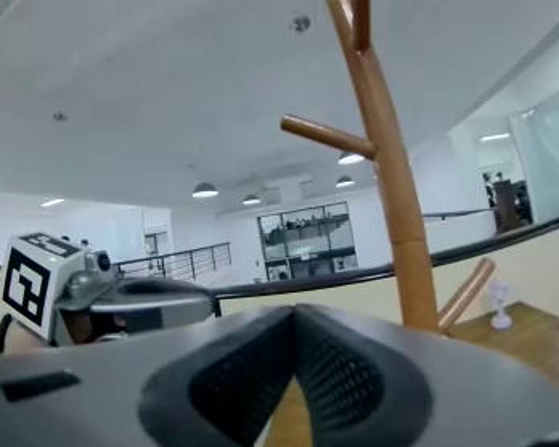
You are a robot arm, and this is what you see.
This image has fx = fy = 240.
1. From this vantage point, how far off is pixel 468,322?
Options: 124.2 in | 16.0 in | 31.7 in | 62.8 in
31.7 in
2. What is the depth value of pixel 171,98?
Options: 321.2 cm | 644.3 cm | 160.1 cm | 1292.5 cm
321.2 cm
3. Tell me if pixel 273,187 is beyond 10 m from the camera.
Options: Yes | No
No
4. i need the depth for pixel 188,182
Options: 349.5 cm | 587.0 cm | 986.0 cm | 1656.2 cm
587.0 cm
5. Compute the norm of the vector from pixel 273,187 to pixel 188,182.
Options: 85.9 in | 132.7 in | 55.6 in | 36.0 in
85.9 in
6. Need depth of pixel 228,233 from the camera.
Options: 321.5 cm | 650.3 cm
650.3 cm
